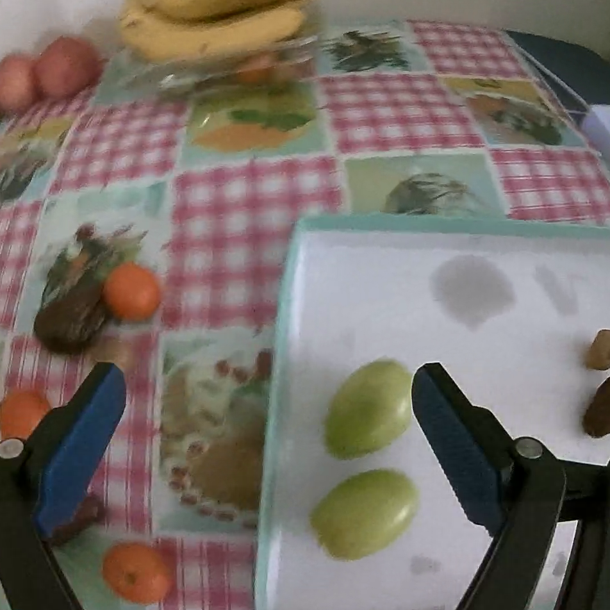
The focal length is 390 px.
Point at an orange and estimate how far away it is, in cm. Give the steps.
Location: (131, 286)
Endpoints: (119, 319), (145, 267)
Size in pixels = √((145 − 119)² + (319 − 267)²) = 58 px
Physical size ≈ 3.5 cm
Distance = focal length × physical size / size in pixels = 390 × 3.5 / 58 = 23.5 cm
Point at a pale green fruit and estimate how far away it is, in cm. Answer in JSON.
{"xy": [372, 507], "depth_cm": 13.9}
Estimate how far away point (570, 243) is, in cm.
21.1
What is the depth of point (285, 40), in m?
0.31
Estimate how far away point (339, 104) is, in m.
0.31
